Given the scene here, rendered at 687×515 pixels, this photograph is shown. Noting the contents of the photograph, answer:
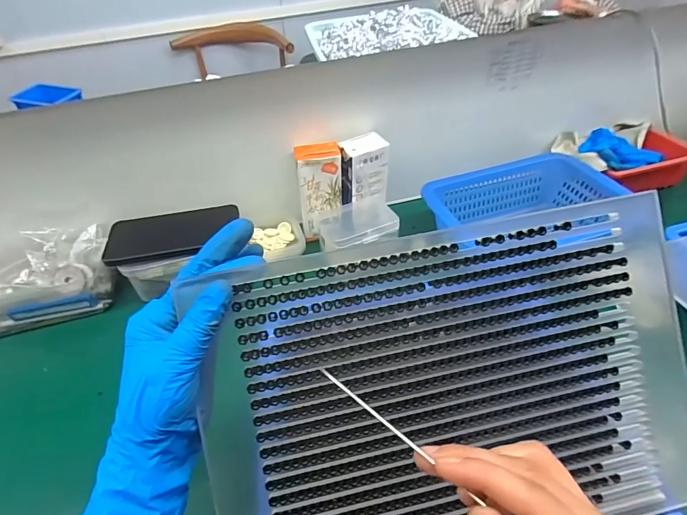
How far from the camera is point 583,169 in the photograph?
1.846ft

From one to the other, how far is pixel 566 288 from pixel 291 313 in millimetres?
189

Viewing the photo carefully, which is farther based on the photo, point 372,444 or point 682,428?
point 682,428

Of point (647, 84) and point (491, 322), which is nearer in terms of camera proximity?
point (491, 322)

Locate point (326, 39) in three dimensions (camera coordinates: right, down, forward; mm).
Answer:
(-39, -466, 860)

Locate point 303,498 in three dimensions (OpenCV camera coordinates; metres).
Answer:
(-0.026, 0.154, 0.255)

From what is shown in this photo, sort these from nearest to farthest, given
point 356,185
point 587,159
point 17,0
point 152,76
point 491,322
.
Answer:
point 491,322 → point 356,185 → point 587,159 → point 17,0 → point 152,76

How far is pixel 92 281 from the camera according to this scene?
1.566 ft

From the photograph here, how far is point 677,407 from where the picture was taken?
31.6 cm

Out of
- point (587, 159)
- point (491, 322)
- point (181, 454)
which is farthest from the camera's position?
point (587, 159)

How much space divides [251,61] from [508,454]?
1.783 metres

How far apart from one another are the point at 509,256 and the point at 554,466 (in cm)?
12.6

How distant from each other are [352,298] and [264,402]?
86mm

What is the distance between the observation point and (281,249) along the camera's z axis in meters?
0.537

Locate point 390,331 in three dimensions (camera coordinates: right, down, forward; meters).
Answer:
(0.030, 0.049, 0.265)

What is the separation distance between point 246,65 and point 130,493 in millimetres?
1760

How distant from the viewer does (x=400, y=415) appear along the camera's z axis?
26.8cm

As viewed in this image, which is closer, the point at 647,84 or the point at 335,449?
the point at 335,449

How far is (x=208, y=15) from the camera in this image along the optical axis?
172.9 cm

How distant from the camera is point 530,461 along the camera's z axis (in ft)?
0.678

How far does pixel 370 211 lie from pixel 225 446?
0.354 meters

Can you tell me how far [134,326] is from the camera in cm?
23.9

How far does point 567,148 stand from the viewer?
2.096ft
